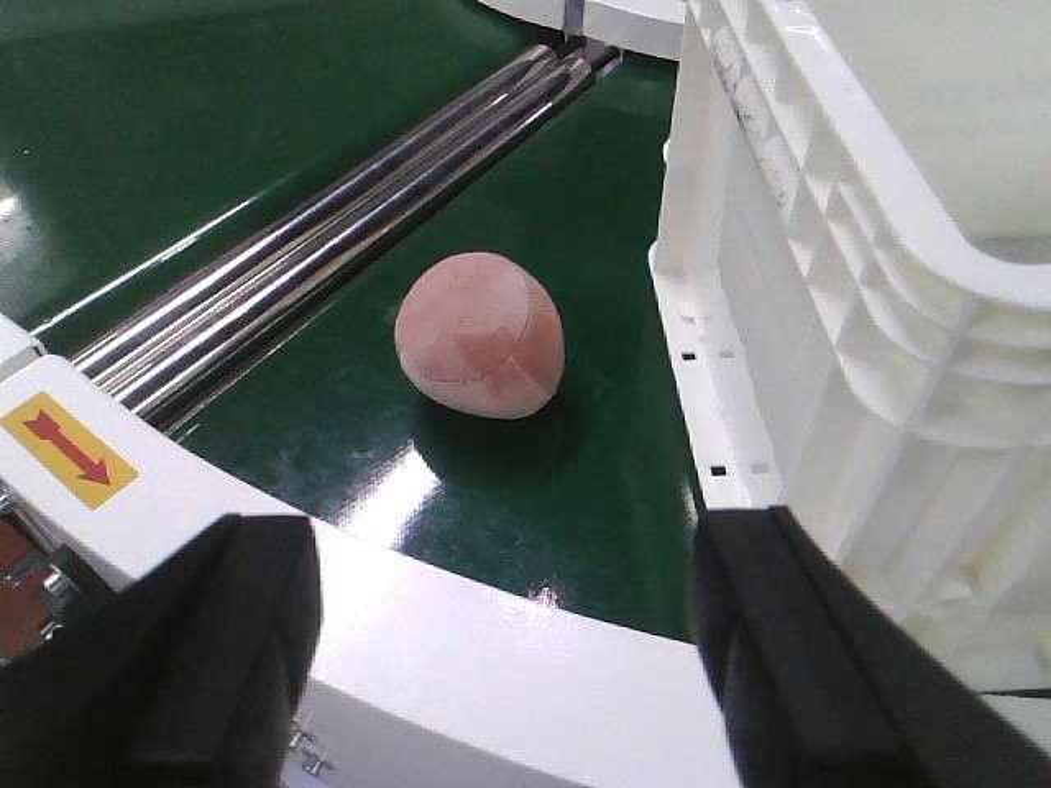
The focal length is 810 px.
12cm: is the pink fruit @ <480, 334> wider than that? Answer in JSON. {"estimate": false}
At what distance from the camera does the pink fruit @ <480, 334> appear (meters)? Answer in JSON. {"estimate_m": 0.386}
